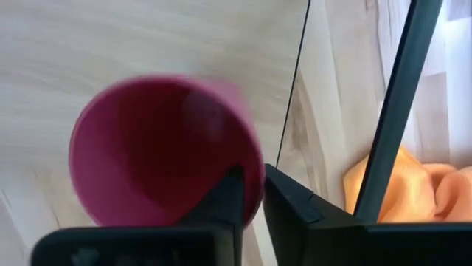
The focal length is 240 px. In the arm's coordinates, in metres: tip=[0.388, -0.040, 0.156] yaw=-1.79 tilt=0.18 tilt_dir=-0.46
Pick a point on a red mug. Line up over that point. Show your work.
Red mug: at (164, 132)
Spot straight below the gripper: (240, 128)
Gap right in the image: about -0.051 m
Gap up in the image: about 0.012 m
Image right, in the arm's axes = (cos(yaw), sin(yaw)) = (cos(-1.79), sin(-1.79)) = (-0.217, -0.976)
Image up, in the arm's axes = (-sin(yaw), cos(yaw)) = (0.976, -0.217)
Move = gap right * image right + gap up * image up = -0.051 * (-0.217, -0.976) + 0.012 * (0.976, -0.217) = (0.023, 0.047) m
New position = tip + move = (0.388, -0.040) + (0.023, 0.047) = (0.411, 0.007) m
Length of the move = sqrt(0.023^2 + 0.047^2) = 0.052 m
Lined up before the move (within 0.02 m)? 0.052 >= 0.02, so no
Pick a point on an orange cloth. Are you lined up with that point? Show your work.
Orange cloth: at (428, 195)
Spot straight below the gripper: (240, 128)
Gap right in the image: about 0.222 m
Gap up in the image: about -0.082 m
Image right, in the arm's axes = (cos(yaw), sin(yaw)) = (cos(-1.79), sin(-1.79)) = (-0.217, -0.976)
Image up, in the arm's axes = (-sin(yaw), cos(yaw)) = (0.976, -0.217)
Move = gap right * image right + gap up * image up = 0.222 * (-0.217, -0.976) + (-0.082) * (0.976, -0.217) = (-0.128, -0.199) m
New position = tip + move = (0.388, -0.040) + (-0.128, -0.199) = (0.260, -0.239) m
Length of the move = sqrt((-0.128)^2 + (-0.199)^2) = 0.237 m
Lined up (within 0.02 m)? 0.237 >= 0.02, so no
